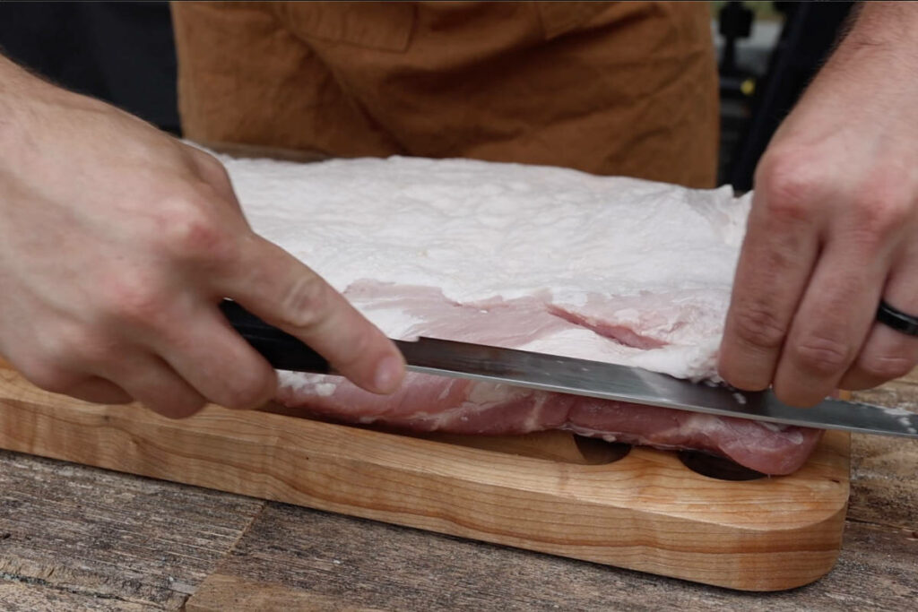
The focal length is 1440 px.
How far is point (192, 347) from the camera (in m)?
0.494
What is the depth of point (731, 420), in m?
0.580
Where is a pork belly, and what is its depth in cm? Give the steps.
Location: (523, 291)
Edges: (246, 213), (816, 433)
Span in pixels = sqrt((816 - 246)^2 + (433 - 213)^2) = 611 px
Actual span: about 28.0 cm
Depth = focal length * actual span / span in pixels = 1440 * 28.0 / 611 = 66.0 cm
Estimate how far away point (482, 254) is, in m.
0.687
